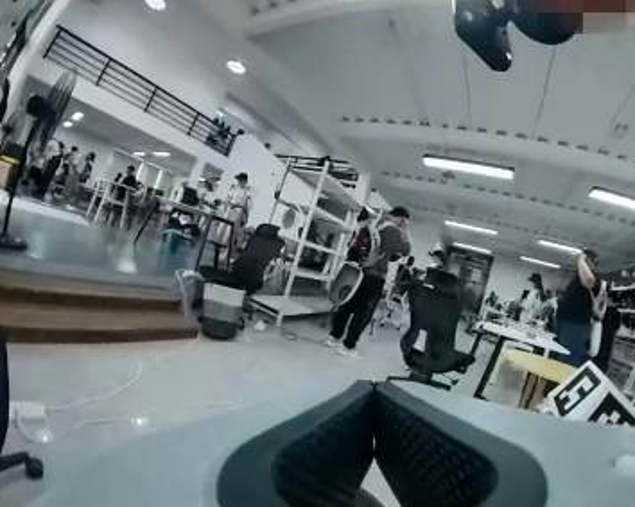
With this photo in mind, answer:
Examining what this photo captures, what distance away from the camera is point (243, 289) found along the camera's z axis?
2.54 m

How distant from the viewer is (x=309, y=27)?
83.85 inches

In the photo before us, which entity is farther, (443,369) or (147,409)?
(443,369)

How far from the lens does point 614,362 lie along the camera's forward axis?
9.189 ft

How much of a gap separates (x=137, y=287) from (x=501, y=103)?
379.0 cm

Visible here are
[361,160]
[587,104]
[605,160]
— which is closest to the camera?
[587,104]

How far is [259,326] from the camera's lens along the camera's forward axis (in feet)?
9.25

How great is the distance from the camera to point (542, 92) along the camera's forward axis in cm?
166.7

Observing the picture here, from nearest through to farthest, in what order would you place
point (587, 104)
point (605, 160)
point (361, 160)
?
point (587, 104) < point (605, 160) < point (361, 160)

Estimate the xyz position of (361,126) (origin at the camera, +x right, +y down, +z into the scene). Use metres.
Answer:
(0.579, -1.819, 3.604)

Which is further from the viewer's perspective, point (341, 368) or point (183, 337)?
point (341, 368)

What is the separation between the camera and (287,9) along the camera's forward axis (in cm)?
185.1

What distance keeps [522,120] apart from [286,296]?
3.25 metres

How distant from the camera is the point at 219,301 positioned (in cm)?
228.7

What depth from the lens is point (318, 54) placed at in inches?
97.97

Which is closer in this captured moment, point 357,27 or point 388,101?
point 357,27

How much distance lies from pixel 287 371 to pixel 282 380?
0.17m

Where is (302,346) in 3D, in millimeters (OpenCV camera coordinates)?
(-167, 924, 2647)

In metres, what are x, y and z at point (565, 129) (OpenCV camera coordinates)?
(2.480, -1.300, 1.904)

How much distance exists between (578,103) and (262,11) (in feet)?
9.93

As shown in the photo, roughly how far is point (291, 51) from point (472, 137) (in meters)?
2.31

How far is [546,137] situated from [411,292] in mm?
2360

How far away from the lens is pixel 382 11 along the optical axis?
1677 mm
